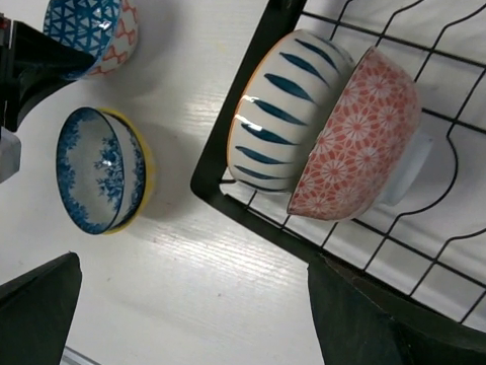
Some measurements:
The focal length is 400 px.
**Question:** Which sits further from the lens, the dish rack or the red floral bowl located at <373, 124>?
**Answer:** The dish rack.

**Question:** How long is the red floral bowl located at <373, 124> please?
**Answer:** 9.6 cm.

